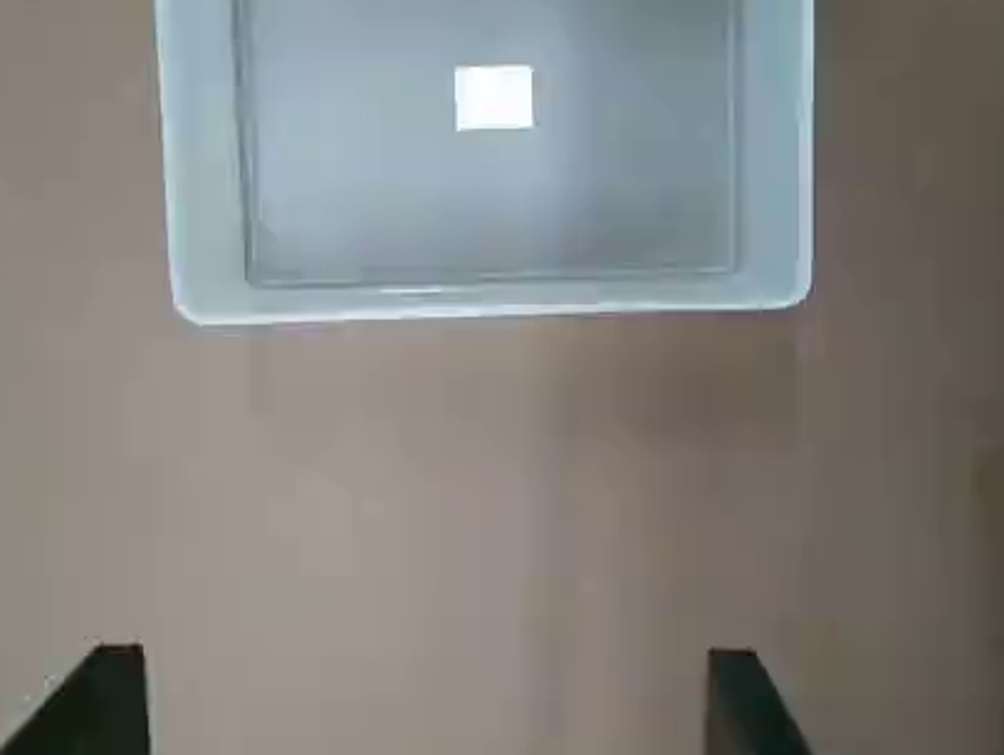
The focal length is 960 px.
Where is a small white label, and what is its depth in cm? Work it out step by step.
Position in the image: (493, 97)
Edges: (456, 97), (532, 97)
Span in pixels = 532 - 456 = 76 px
Physical span ~ 4.6 cm
Depth = focal length * physical span / span in pixels = 960 * 4.6 / 76 = 58.1 cm
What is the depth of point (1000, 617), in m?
0.60
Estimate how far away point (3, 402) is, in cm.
59.4
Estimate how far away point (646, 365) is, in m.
0.58
